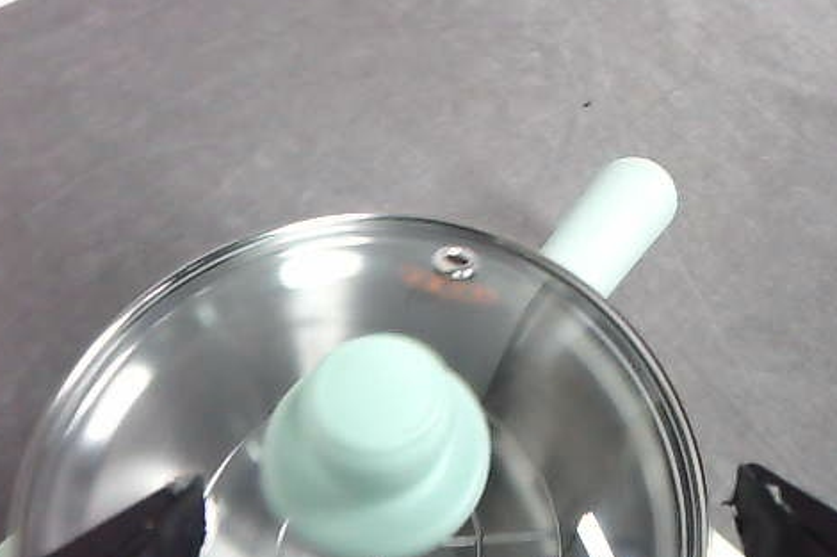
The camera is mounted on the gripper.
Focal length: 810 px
Taken left-right from the claw, the lid near x=552, y=371 is located 0.021 m to the right.
The forward offset of the lid near x=552, y=371 from the gripper's fingertips along the gripper's pointing direction is 0.100 m.
